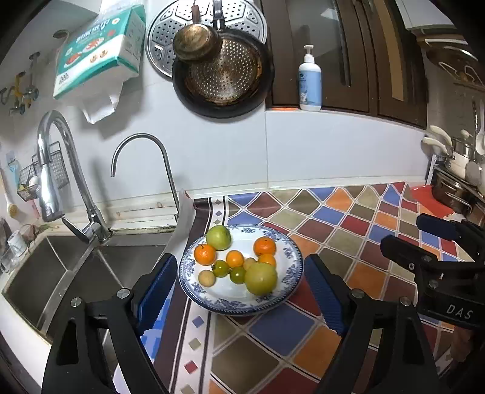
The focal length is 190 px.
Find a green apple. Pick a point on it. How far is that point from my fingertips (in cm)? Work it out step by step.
Where the fingertips would meet: at (240, 254), depth ≈ 13.1 cm
Green apple: at (218, 237), depth ≈ 33.9 cm
Ahead = object depth - fingertip depth = 33.9 - 13.1 = 20.8 cm
Right of the fingertips ≈ -4.0 cm
Down from the fingertips ≈ 2.3 cm
Straight-line distance = √(ahead² + right² + down²) = √(20.8² + (-4.0)² + 2.3²) = 21.3 cm
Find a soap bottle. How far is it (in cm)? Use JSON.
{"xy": [310, 80], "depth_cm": 36.4}
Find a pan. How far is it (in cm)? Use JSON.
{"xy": [221, 79], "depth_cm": 32.1}
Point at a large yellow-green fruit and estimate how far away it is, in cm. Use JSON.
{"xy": [261, 278], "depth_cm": 24.9}
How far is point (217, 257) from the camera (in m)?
0.342
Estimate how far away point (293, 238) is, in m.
0.374
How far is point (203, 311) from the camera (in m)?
0.244
